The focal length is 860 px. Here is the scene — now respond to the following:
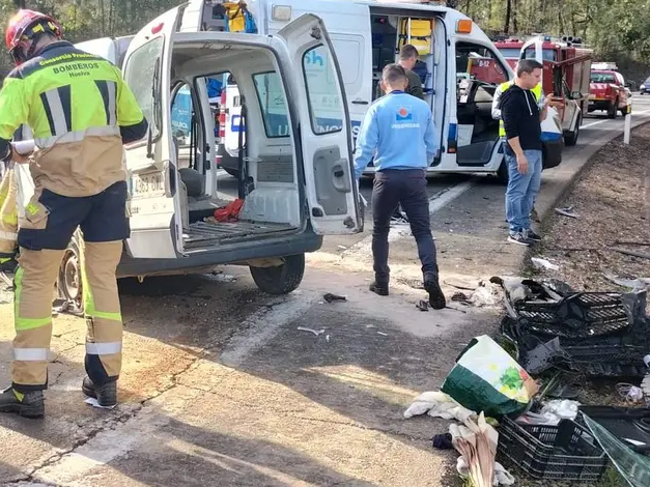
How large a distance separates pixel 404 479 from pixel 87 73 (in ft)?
8.20

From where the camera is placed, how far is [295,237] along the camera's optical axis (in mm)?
6102

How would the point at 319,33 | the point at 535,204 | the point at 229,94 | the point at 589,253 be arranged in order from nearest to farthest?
the point at 319,33 → the point at 229,94 → the point at 589,253 → the point at 535,204

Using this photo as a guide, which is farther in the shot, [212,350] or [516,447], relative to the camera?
[212,350]

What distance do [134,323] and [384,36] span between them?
8.22 meters

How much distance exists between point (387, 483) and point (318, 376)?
1343 mm

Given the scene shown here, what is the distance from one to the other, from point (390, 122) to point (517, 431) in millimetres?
2873

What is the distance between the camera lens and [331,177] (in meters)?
6.19

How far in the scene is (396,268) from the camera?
25.8 feet

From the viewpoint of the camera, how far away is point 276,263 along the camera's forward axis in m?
6.43

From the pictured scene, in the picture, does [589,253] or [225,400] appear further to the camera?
[589,253]

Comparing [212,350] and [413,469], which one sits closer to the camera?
[413,469]

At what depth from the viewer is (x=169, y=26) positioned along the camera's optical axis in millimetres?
5393

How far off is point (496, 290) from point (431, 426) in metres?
2.67

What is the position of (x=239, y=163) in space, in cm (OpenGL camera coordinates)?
(-71, 67, -707)

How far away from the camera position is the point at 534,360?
17.9ft

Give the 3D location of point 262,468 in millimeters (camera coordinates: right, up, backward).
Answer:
(-289, -1029, -3935)

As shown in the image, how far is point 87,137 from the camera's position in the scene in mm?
4259

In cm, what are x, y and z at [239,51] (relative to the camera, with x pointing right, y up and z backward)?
(-64, 145, -639)

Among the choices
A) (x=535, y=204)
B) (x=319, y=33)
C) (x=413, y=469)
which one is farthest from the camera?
(x=535, y=204)

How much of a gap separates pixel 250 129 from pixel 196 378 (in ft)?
8.55

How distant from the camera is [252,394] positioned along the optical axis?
15.8 ft

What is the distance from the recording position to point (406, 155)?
6.46m
